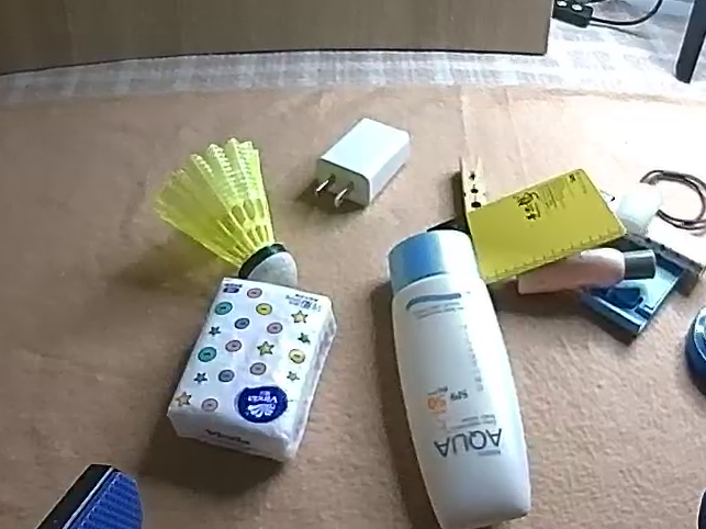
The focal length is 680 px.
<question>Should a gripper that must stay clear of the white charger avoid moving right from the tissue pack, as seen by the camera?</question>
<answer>yes</answer>
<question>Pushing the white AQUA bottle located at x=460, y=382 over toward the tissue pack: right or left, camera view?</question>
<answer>left</answer>
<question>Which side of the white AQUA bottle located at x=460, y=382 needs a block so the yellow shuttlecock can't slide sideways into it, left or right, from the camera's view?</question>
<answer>left</answer>
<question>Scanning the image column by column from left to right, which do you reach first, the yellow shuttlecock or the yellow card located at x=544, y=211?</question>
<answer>the yellow shuttlecock</answer>
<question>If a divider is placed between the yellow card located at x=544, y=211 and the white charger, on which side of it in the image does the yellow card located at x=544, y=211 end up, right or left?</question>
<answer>right</answer>
